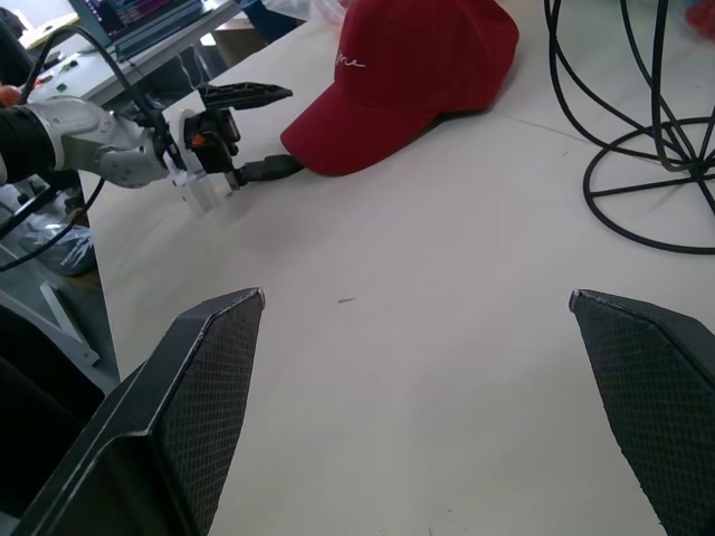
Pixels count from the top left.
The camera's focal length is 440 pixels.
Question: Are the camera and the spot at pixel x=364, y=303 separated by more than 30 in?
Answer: Nope.

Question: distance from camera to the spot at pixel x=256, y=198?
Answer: Roughly 18 in from the viewpoint.

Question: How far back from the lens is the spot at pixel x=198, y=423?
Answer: Close to 3 in.

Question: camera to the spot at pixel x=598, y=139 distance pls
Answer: Estimated at 14 in.

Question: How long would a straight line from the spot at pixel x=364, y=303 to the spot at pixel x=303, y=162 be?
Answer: Roughly 8 in in a straight line.

